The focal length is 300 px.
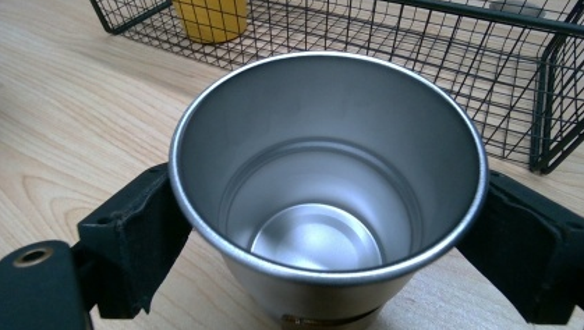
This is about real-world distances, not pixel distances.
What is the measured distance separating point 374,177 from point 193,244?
94mm

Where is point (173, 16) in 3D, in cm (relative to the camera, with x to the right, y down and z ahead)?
(-12.1, -15.2, 30.7)

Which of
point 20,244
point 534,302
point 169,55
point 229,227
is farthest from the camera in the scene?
point 169,55

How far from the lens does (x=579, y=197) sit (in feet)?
0.523

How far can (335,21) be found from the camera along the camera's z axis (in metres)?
0.295

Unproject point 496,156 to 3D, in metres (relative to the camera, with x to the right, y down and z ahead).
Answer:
(0.122, -0.005, 0.179)

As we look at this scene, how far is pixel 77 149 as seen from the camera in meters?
0.196

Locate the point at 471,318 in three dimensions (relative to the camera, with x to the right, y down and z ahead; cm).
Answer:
(7.5, 6.4, 12.5)

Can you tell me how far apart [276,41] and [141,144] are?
0.492 feet

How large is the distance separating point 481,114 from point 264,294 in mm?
197

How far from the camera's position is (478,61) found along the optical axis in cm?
24.2

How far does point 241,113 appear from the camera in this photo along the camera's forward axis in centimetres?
10.5

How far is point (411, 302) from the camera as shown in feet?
0.425

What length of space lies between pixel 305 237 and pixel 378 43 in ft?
0.649

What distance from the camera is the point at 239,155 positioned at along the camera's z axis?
113 millimetres

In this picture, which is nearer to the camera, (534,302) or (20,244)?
(534,302)

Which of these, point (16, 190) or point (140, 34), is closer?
point (16, 190)

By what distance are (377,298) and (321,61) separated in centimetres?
7.5

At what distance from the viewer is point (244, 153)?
0.116 metres

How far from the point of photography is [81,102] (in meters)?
0.228

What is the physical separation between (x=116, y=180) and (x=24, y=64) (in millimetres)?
186

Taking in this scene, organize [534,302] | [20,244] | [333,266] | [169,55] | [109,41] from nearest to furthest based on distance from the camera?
[534,302]
[333,266]
[20,244]
[169,55]
[109,41]

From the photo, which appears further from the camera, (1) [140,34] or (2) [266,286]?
(1) [140,34]
